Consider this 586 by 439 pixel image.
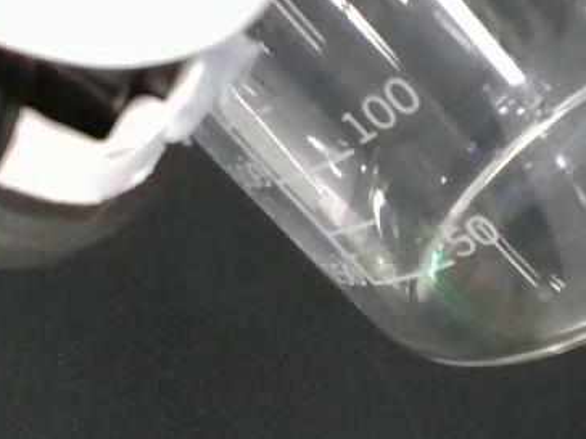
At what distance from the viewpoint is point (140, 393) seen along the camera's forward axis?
0.253 m

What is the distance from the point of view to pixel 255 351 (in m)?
0.262

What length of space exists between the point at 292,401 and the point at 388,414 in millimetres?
28

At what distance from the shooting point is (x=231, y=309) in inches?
10.25

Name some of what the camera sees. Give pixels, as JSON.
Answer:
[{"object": "held beaker", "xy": [470, 180]}]

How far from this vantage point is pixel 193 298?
0.845ft

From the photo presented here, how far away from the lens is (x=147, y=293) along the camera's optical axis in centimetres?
25.4

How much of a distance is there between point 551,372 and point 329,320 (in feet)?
0.227

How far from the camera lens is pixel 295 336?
266mm

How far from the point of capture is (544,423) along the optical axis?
288 millimetres

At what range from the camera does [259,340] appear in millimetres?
263

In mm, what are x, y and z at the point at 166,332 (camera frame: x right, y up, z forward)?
(-33, -30, 255)

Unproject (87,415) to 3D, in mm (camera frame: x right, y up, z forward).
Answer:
(-53, -51, 248)

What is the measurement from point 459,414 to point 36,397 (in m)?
0.118

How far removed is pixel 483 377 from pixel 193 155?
0.342ft
